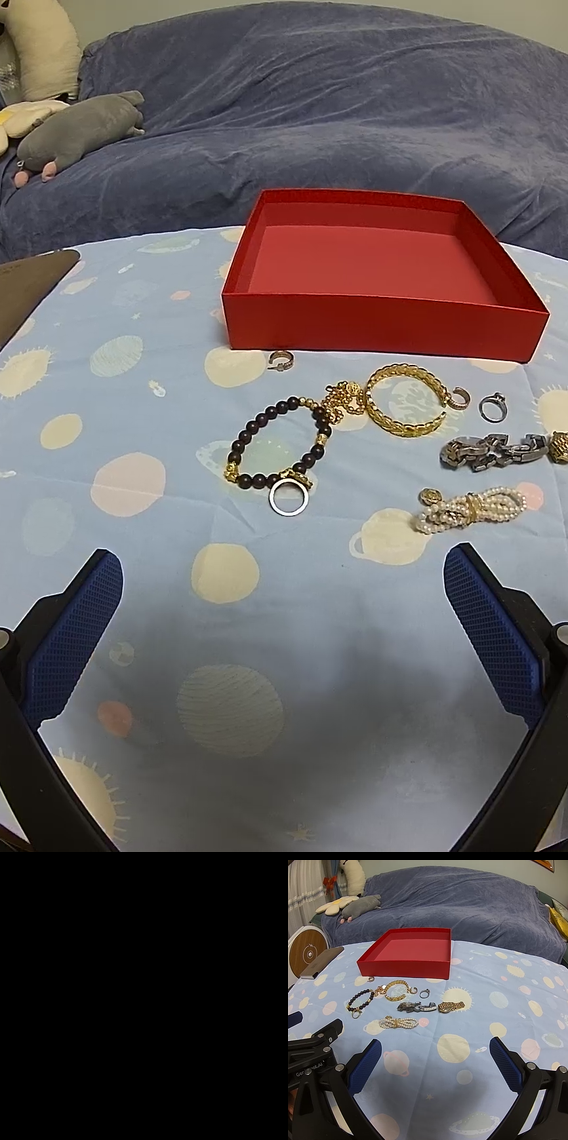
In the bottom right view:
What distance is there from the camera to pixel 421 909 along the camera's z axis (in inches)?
34.73

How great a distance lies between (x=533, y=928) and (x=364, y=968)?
45.77 inches

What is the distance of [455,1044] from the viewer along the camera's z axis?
0.665 feet

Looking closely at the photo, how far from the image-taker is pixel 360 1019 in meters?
0.24

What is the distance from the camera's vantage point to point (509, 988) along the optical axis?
11.10 inches

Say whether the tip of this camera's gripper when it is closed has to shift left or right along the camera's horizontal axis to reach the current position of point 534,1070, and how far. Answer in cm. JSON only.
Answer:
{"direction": "right", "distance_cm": 5.6}

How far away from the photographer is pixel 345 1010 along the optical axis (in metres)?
0.26

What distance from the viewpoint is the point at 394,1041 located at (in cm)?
21.1

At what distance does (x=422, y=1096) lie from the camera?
0.15m

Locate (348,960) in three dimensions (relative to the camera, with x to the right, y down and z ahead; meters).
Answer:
(-0.291, -0.143, 0.409)

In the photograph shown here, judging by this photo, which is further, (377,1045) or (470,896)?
(470,896)

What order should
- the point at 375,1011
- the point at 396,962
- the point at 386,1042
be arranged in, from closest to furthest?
the point at 386,1042
the point at 375,1011
the point at 396,962

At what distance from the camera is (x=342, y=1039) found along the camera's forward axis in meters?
0.21

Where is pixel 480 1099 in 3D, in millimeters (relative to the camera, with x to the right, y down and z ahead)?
(73, 143, 139)

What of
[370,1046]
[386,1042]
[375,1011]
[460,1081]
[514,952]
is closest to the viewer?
[370,1046]

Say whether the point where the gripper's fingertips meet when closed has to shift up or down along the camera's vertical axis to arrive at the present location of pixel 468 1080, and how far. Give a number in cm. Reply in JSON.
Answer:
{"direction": "down", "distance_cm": 8.1}

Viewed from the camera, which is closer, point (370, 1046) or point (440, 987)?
point (370, 1046)

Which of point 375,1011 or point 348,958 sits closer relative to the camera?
point 375,1011

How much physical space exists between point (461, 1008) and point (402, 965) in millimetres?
162

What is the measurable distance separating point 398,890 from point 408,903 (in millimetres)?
282

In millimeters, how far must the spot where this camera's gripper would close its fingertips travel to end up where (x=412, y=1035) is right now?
98

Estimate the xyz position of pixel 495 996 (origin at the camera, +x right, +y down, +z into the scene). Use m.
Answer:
(0.151, -0.007, 0.268)

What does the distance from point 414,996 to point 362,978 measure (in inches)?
6.77

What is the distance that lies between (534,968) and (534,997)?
6.26 inches

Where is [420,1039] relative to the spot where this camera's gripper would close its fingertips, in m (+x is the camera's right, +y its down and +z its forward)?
(-0.020, 0.028, 0.084)

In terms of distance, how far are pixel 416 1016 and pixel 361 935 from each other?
3.274ft

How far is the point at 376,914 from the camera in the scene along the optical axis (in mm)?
882
